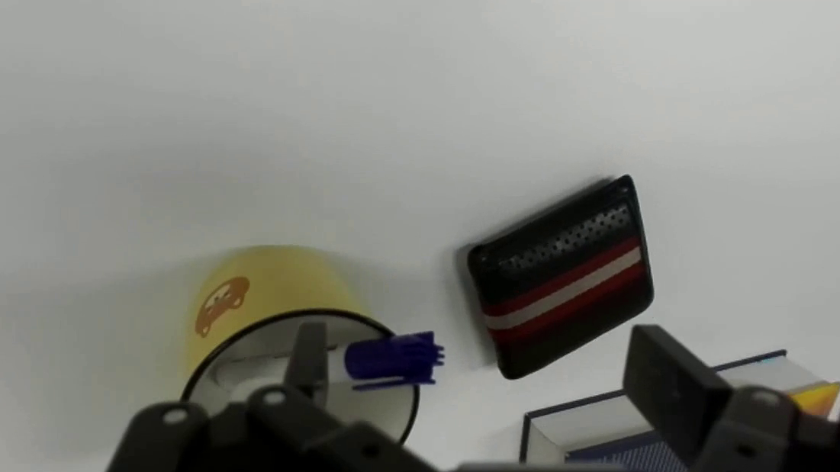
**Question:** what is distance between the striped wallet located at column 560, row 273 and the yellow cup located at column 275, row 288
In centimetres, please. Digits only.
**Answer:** 16.4

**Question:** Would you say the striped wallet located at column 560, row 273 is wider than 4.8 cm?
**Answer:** yes

